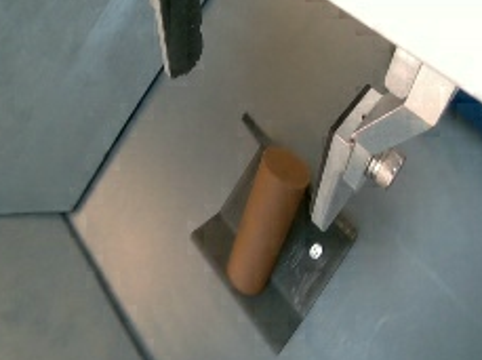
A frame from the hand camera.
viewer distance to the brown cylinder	10 in
